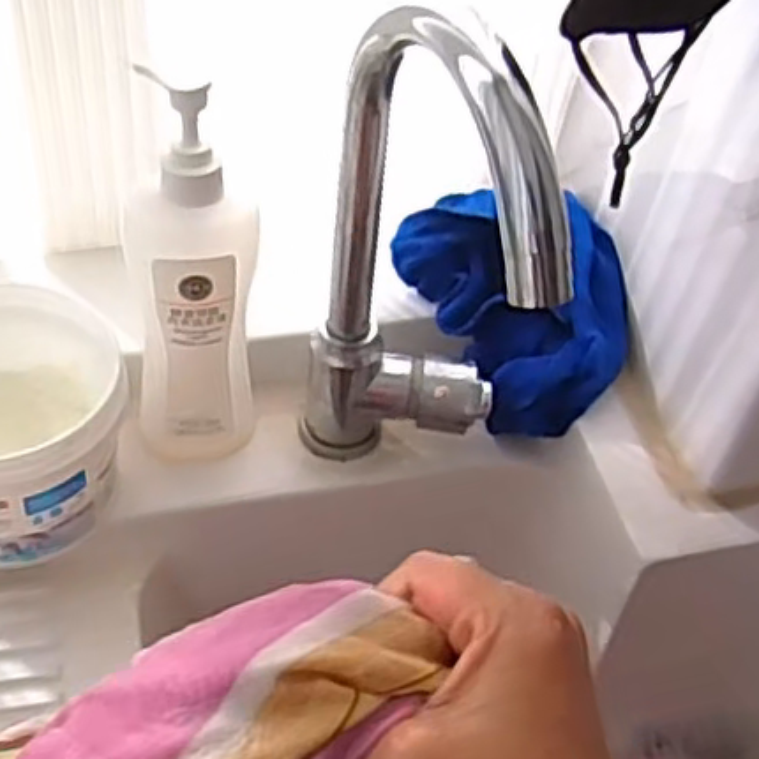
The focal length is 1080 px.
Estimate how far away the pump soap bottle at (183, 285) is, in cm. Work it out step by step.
Endpoints: (193, 85), (193, 460)
Actual size ≈ 19.3 cm
Apparent size = 460 − 85 = 375 px
Depth = focal length × actual size / apparent size = 1080 × 19.3 / 375 = 55.6 cm
